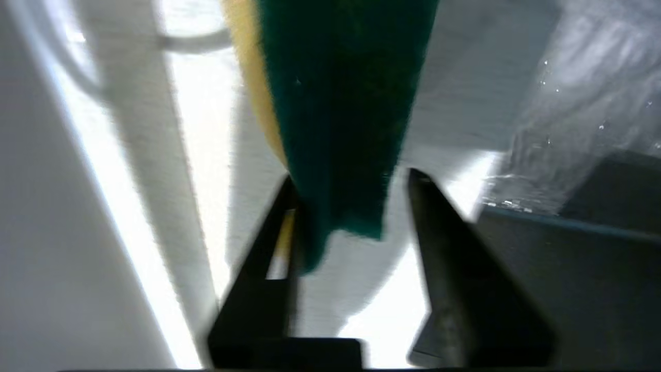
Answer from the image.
Quick one: depth of the point at column 409, row 267?
[A] 34.6 cm [B] 12.6 cm [C] 20.9 cm [D] 7.6 cm
C
So is the point at column 419, row 138 further from the camera than 6.4 cm, would you say?
[A] Yes [B] No
A
distance the point at column 409, row 267 and the point at column 419, row 138
[A] 15.3 cm [B] 9.2 cm [C] 5.5 cm
B
